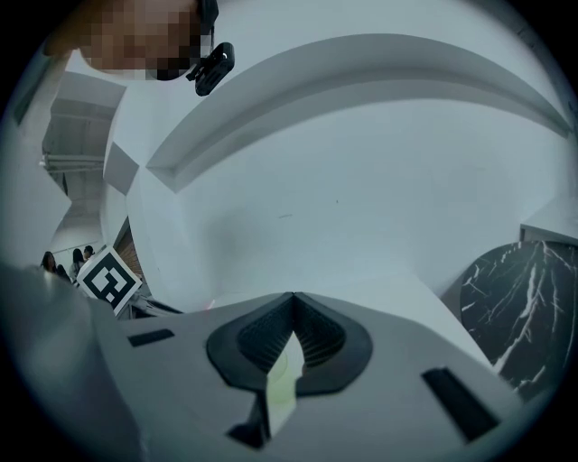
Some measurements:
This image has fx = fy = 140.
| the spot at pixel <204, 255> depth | 609 mm |
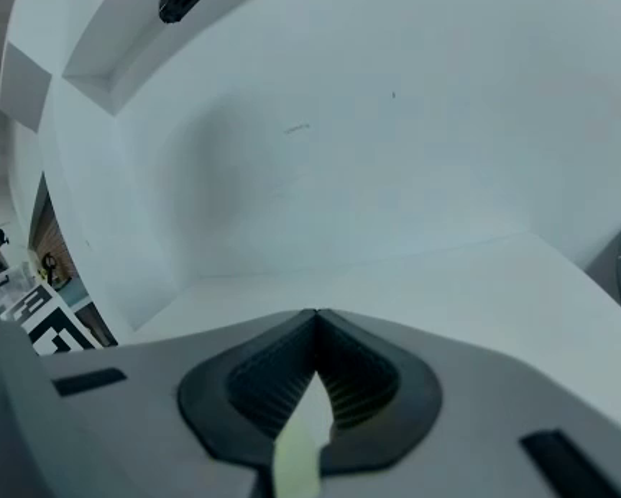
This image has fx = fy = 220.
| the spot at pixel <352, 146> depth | 331 mm |
